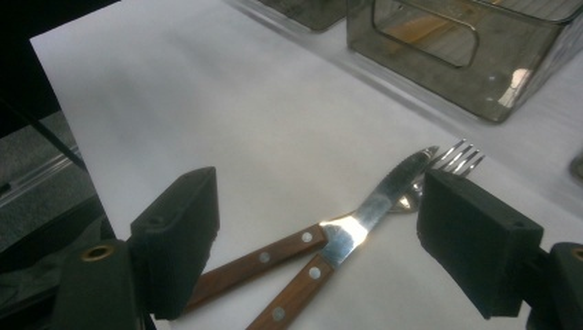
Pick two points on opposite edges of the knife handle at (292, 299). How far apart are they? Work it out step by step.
Real size ≈ 1.4 cm
Edges: (282, 290), (302, 309)
Size in pixels = sqrt((302 - 282)^2 + (309 - 290)^2) = 28 px
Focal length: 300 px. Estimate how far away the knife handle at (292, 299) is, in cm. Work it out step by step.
Distance = focal length * real size / size in pixels = 300 * 1.4 / 28 = 15.0 cm
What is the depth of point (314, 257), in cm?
16.4
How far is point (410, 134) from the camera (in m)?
0.21
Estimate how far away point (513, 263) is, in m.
0.07
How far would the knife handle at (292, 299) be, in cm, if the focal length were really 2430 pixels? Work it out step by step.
Distance = focal length * real size / size in pixels = 2430 * 1.4 / 28 = 121.5 cm
